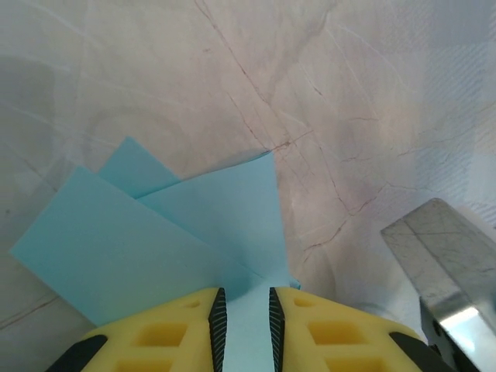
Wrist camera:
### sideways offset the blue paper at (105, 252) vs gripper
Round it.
3cm left

